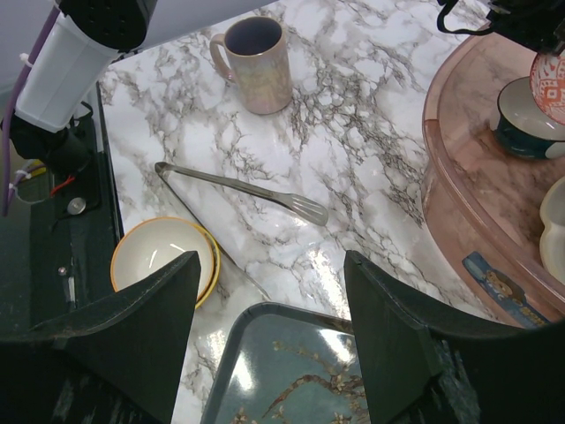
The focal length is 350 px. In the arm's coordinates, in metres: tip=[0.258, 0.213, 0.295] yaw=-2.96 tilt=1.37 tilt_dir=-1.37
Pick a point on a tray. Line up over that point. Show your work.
Tray: at (289, 368)
Going straight down, the gripper lands at: (308, 346)
Offset right in the picture ≈ -0.022 m
Offset up in the picture ≈ -0.022 m
Picture right, in the arm's axes = (cos(yaw), sin(yaw)) = (cos(-2.96), sin(-2.96)) = (-0.984, -0.181)
Picture up, in the arm's axes = (-sin(yaw), cos(yaw)) = (0.181, -0.984)
Move = offset right * picture right + offset up * picture up = -0.022 * (-0.984, -0.181) + (-0.022) * (0.181, -0.984) = (0.018, 0.026) m
Goal = tip + move = (0.258, 0.213) + (0.018, 0.026) = (0.276, 0.239) m
Distance to move = sqrt(0.018^2 + 0.026^2) = 0.032 m
Lined up to begin with (within 0.02 m)? 0.032 >= 0.02, so no
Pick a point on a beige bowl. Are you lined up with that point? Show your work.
Beige bowl: at (157, 240)
Going straight down, the gripper lands at: (308, 346)
Offset right in the picture ≈ -0.166 m
Offset up in the picture ≈ 0.113 m
Picture right, in the arm's axes = (cos(yaw), sin(yaw)) = (cos(-2.96), sin(-2.96)) = (-0.984, -0.181)
Picture up, in the arm's axes = (-sin(yaw), cos(yaw)) = (0.181, -0.984)
Move = offset right * picture right + offset up * picture up = -0.166 * (-0.984, -0.181) + 0.113 * (0.181, -0.984) = (0.184, -0.081) m
Goal = tip + move = (0.258, 0.213) + (0.184, -0.081) = (0.442, 0.132) m
Distance to move = sqrt(0.184^2 + (-0.081)^2) = 0.201 m
Lined up (within 0.02 m)? 0.201 >= 0.02, so no
